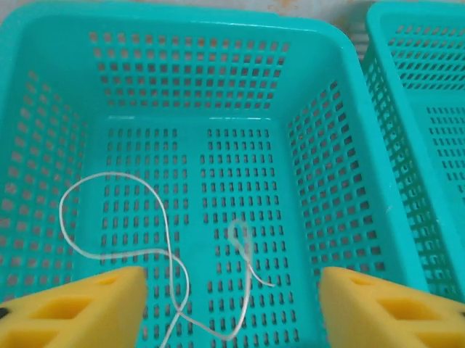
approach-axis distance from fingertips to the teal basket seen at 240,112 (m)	0.236
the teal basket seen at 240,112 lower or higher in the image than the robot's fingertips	higher
